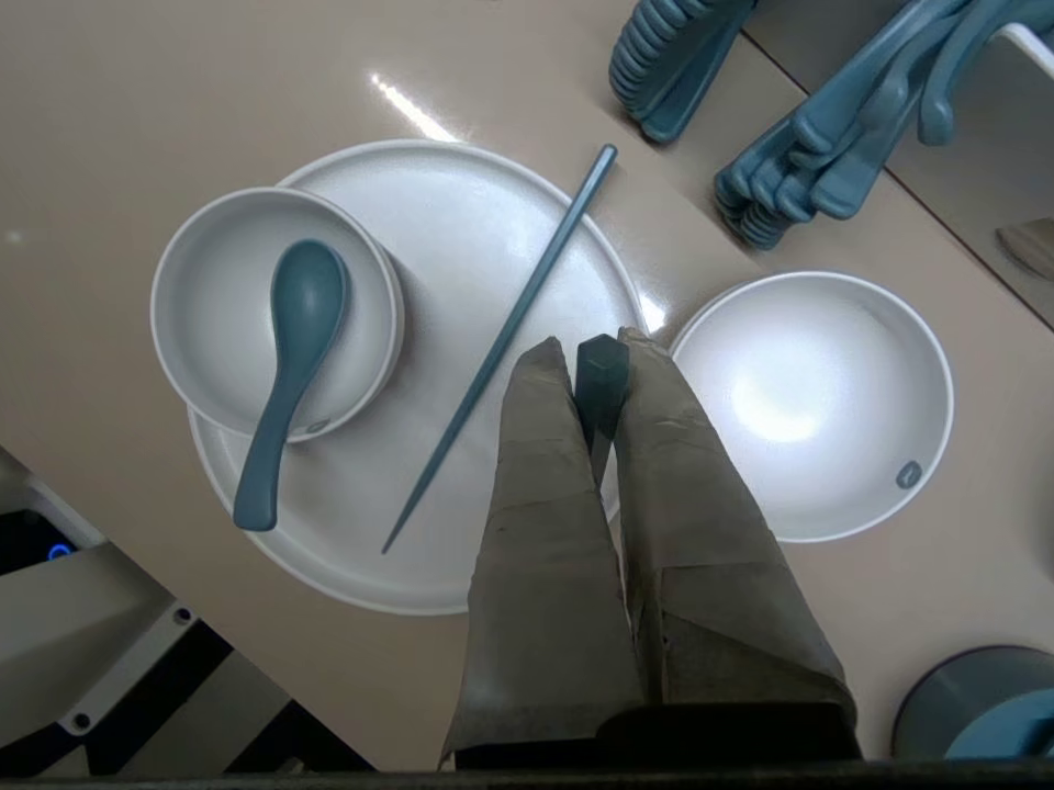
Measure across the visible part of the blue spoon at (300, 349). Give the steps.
Physical size ≈ 13.9 cm
Edges: (269, 530), (319, 241)
Size in pixels = √((319 - 269)² + (530 - 241)²) = 293 px
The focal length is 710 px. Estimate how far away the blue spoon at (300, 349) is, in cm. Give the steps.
Depth = focal length × physical size / size in pixels = 710 × 13.9 / 293 = 33.7 cm
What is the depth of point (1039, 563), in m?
0.359
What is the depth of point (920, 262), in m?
0.353
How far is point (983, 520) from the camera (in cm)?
36.0
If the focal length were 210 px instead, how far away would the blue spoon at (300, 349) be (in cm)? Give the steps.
Depth = focal length × physical size / size in pixels = 210 × 13.9 / 293 = 10.0 cm
